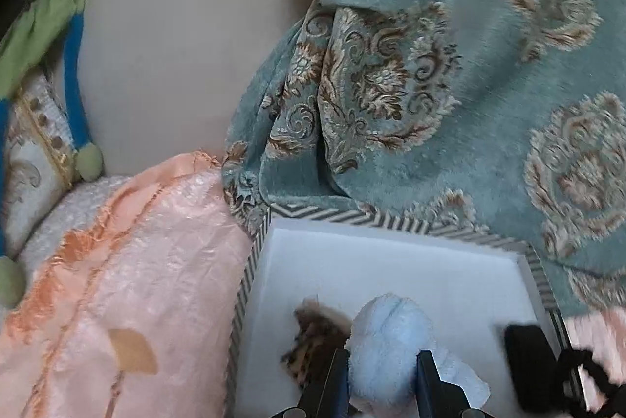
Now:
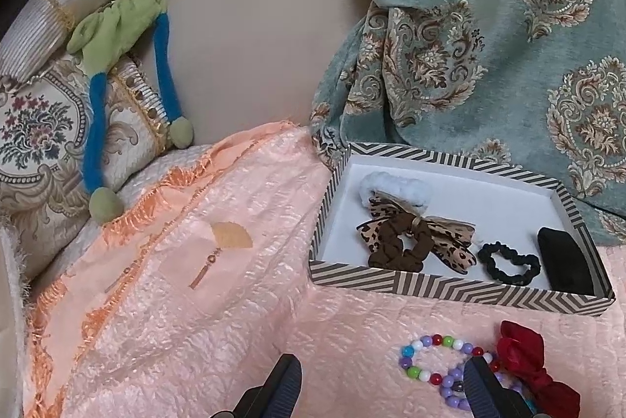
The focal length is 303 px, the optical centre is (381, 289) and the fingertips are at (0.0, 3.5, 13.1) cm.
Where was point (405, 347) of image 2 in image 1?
out of view
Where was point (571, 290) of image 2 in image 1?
[536, 400]
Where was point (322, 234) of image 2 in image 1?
[239, 354]
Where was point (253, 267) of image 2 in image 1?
[163, 407]
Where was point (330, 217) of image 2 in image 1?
[247, 324]
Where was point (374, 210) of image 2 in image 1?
[301, 317]
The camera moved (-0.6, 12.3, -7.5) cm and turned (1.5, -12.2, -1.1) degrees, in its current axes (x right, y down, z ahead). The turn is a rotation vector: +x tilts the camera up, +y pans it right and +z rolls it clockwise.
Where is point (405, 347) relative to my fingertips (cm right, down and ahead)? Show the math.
Same point in image 1: out of view, so can't triangulate
Depth ≈ 24.4 cm
Right of the camera = (x − centre x) × depth ÷ focal length = (405 − 381) × 24.4 ÷ 303 = 1.9 cm
Down from the camera = (y − centre y) × depth ÷ focal length = (347 − 289) × 24.4 ÷ 303 = 4.7 cm
Offset = (right, down, depth) − fingertips = (1.9, 4.7, 24.4) − (0.0, 3.5, 13.1) = (1.9, 1.2, 11.3) cm
Between the fingers? no
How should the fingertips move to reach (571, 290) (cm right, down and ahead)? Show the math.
Same point in image 1: (536, 400)
Lens distortion: too large to triangulate
Depth ≈ 27.9 cm
Right of the camera ≈ 20.4 cm
Down from the camera ≈ 0.1 cm
Offset = (right, down, depth) − fingertips = (20.4, 0.1, 27.9) − (0.0, 3.5, 13.1) = (20.4, -3.4, 14.8) cm
Between the fingers? no
